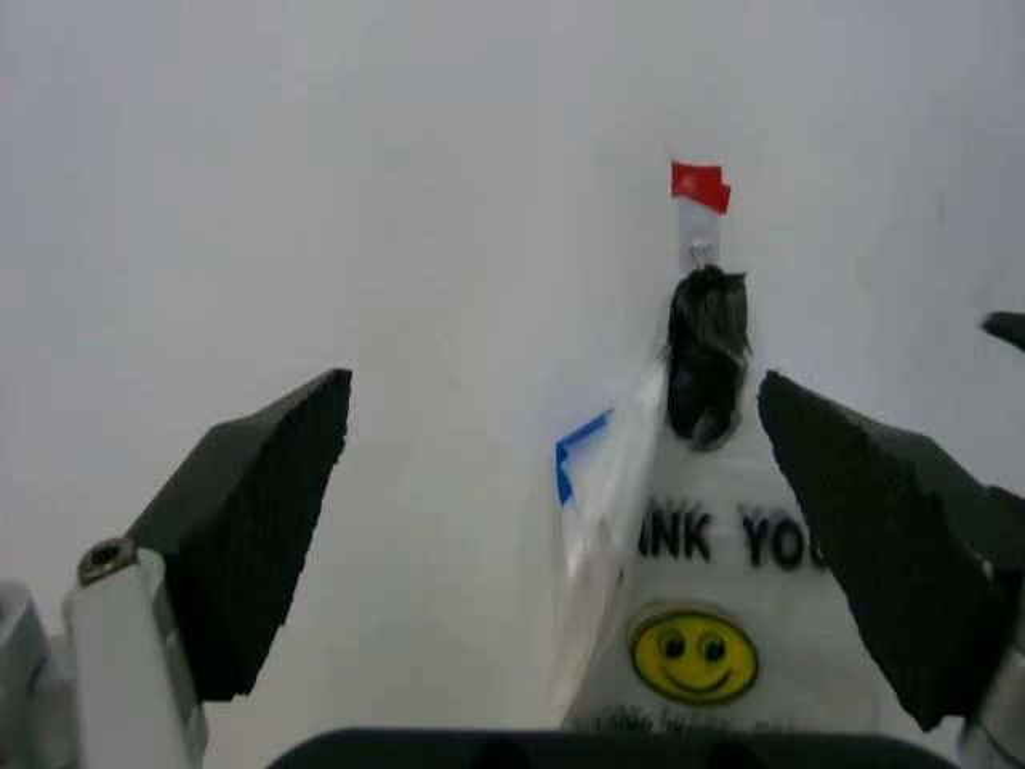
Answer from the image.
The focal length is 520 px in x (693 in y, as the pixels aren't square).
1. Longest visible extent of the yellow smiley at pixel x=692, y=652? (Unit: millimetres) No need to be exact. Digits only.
110
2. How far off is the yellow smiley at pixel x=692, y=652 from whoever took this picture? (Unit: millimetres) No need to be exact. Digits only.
473
